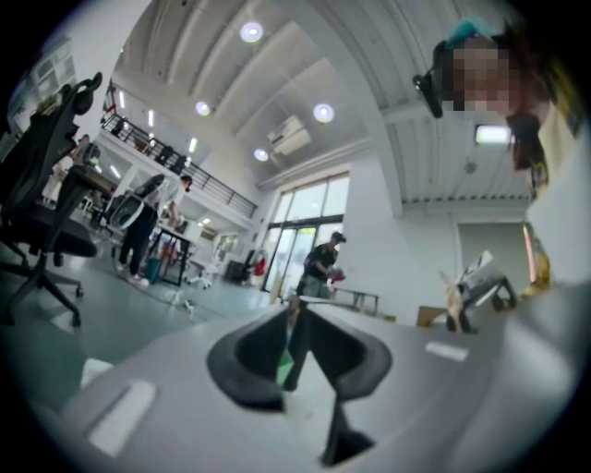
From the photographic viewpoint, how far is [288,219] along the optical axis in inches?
206.74

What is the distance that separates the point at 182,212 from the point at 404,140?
29.578 feet

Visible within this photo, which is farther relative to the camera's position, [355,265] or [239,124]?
[239,124]

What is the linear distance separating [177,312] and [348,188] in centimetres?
423.9

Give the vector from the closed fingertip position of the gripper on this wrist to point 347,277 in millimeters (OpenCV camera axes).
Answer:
(1051, 794, 2607)

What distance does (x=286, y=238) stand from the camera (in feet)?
15.97

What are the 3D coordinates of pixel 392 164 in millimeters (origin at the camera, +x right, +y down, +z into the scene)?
(1287, -962, 1516)

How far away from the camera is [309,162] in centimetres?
471.8

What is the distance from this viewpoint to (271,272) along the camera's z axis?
15.178ft

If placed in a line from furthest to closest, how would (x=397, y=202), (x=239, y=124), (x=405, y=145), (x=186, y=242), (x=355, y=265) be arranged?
(x=239, y=124), (x=355, y=265), (x=397, y=202), (x=186, y=242), (x=405, y=145)

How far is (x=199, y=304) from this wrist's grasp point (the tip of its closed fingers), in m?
2.01

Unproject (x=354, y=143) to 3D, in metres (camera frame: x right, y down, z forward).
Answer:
(1.807, -2.928, 3.699)

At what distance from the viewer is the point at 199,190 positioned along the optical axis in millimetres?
4656

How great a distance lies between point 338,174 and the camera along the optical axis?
14.959 ft

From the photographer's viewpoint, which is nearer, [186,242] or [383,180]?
[186,242]

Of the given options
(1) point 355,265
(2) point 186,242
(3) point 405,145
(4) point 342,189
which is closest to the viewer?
(3) point 405,145

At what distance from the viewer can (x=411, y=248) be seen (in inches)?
82.88

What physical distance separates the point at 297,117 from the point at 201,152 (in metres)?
4.80

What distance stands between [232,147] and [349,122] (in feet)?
16.92

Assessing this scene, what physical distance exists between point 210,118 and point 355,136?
611.1 centimetres

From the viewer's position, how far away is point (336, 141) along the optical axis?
442.3cm

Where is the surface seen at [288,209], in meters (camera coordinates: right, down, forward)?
(-0.316, -1.099, 5.456)

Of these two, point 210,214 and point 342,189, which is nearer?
point 342,189

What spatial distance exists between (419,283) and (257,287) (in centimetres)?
431.2

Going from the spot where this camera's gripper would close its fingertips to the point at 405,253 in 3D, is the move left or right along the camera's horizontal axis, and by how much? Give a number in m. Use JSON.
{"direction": "right", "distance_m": 1.987}

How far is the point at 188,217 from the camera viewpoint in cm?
645.8

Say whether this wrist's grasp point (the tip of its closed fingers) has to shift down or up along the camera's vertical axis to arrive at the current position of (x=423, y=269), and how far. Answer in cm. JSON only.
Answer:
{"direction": "down", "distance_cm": 50.2}
